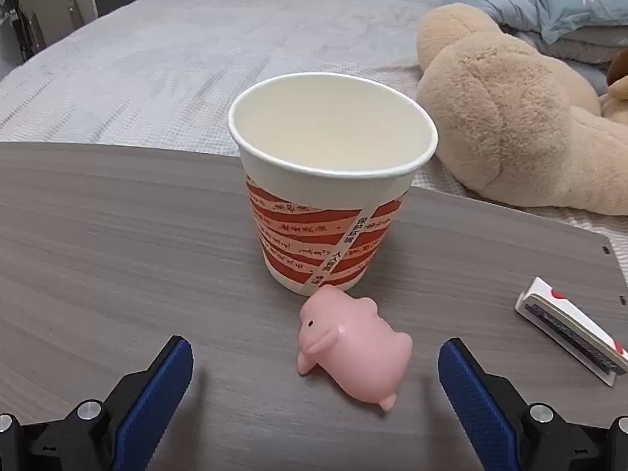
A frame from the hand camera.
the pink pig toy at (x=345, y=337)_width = 1.6 inches.
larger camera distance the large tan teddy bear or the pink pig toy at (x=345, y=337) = The large tan teddy bear.
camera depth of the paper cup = 5.5 inches.
